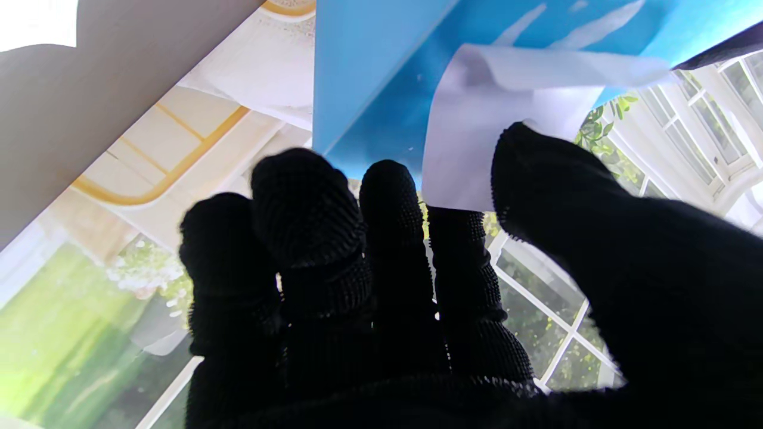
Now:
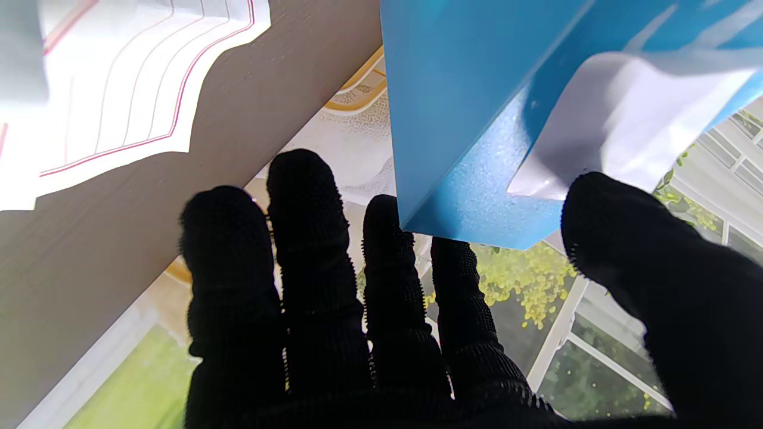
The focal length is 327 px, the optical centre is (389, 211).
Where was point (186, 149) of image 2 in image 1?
[72, 43]
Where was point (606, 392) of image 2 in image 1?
[517, 315]
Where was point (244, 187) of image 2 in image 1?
[165, 95]
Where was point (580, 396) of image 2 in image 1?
hidden
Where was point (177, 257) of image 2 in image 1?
[86, 171]
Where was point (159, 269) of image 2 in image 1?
[63, 183]
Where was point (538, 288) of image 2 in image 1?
hidden
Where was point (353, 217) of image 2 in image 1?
[293, 141]
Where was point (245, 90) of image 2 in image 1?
out of view
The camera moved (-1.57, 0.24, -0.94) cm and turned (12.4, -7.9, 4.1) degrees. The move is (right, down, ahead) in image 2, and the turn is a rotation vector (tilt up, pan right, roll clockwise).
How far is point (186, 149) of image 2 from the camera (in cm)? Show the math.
Match in image 1: (72, 43)
Lens distortion: too large to triangulate
Depth by eye ≈ 24.7 cm
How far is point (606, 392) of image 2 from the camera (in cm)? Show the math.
Match in image 1: (517, 315)
Lens distortion: small
Corrected for the turn = (517, 315) rotated by (-12.4, 7.9, -4.1) degrees = (601, 398)
Disparity in y = 398 − 392 = 6 px, too small to triangulate
Depth by eye ≈ 40.0 cm
